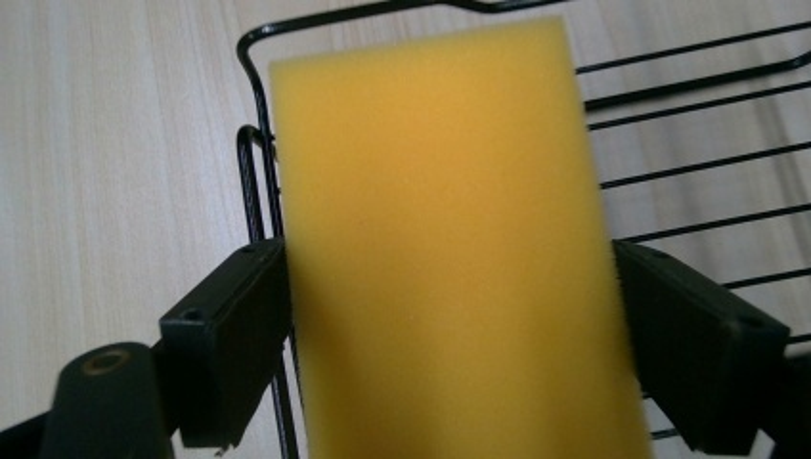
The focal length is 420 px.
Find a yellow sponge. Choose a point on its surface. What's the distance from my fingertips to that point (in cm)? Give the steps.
Where the fingertips would meet: pixel (437, 253), depth ≈ 11.2 cm
Yellow sponge: pixel (450, 249), depth ≈ 7.5 cm
Ahead = object depth - fingertip depth = 7.5 - 11.2 = -3.7 cm
Right of the fingertips ≈ -0.1 cm
Down from the fingertips ≈ -0.3 cm
Straight-line distance = √(ahead² + right² + down²) = √((-3.7)² + (-0.1)² + (-0.3)²) = 3.7 cm
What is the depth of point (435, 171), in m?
0.088
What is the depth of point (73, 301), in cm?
16.3
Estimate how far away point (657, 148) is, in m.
0.155
